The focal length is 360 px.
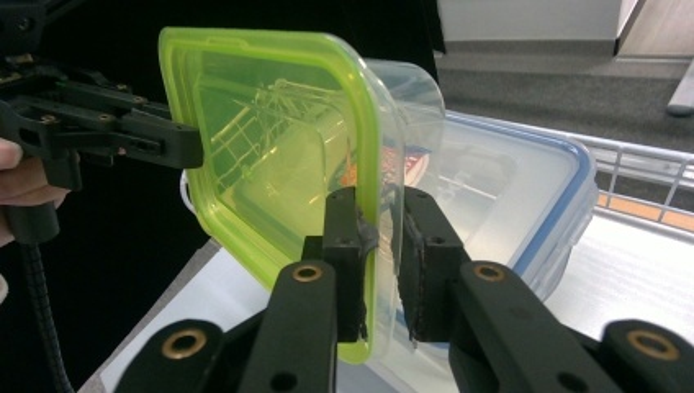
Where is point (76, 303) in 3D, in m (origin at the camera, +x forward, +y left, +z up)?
(1.039, 0.796, -0.317)

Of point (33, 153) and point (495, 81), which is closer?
point (33, 153)

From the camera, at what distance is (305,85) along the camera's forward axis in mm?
151

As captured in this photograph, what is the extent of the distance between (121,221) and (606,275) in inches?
44.54

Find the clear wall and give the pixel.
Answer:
[382,252]

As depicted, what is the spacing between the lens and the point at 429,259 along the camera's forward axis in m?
0.073

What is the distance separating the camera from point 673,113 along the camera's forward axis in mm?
1179

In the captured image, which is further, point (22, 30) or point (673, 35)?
point (673, 35)

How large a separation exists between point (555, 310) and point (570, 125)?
3.856ft

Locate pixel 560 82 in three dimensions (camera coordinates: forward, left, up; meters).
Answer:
(1.437, -0.871, 0.462)

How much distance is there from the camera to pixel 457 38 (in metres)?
1.779

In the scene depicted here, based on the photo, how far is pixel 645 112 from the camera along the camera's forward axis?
1.222m

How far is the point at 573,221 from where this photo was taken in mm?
157

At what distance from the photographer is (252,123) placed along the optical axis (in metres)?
0.183

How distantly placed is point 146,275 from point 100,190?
0.329 metres

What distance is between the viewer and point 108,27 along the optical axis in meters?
0.887
